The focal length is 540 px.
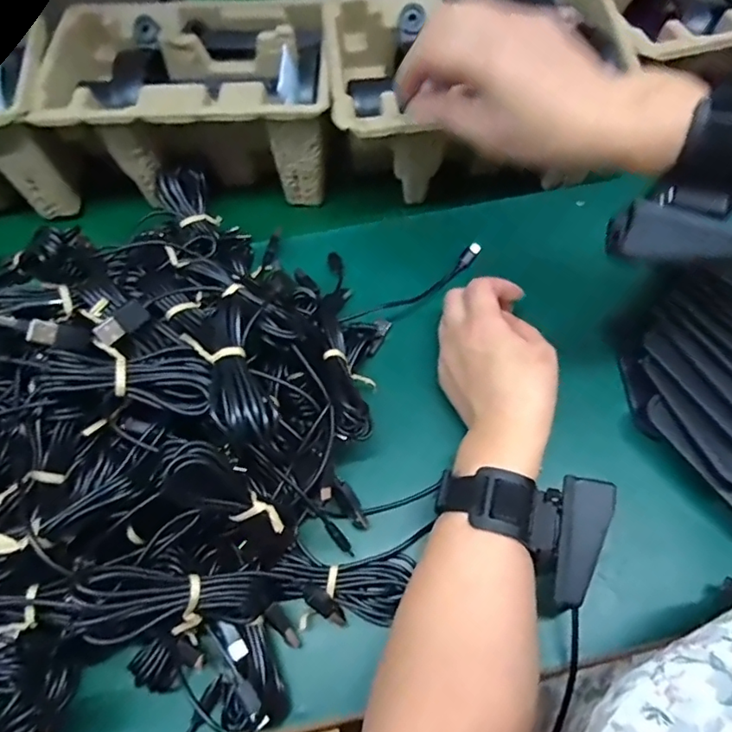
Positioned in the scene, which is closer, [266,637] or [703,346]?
[266,637]

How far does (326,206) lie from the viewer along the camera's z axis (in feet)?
1.613

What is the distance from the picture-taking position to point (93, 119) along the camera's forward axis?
0.394 metres

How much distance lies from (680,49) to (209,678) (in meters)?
0.533

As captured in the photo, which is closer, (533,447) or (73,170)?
(533,447)

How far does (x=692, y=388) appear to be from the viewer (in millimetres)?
362

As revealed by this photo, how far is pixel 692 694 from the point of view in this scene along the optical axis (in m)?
0.200

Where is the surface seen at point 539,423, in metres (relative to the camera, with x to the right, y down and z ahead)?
(0.102, 0.034, 0.321)

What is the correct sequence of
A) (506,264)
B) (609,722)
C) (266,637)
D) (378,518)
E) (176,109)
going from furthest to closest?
(506,264) > (176,109) > (378,518) > (266,637) > (609,722)

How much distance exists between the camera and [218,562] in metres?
0.321

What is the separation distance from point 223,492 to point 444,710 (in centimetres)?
14.6

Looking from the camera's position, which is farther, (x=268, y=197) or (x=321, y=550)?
(x=268, y=197)

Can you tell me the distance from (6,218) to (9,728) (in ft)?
1.427

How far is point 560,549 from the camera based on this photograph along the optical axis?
0.305 meters

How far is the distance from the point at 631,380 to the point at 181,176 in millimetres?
390

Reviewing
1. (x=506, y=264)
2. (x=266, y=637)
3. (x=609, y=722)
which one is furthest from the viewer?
(x=506, y=264)

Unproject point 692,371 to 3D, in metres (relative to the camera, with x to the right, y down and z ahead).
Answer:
(0.219, 0.003, 0.369)

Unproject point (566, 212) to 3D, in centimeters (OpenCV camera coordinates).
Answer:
(15.8, -12.1, 42.8)

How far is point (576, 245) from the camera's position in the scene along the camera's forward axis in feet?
1.408

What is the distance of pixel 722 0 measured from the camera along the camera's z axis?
453 millimetres

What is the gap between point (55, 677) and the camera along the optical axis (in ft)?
1.003

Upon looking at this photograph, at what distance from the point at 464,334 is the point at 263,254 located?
0.622 ft

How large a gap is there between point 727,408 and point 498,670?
0.743ft
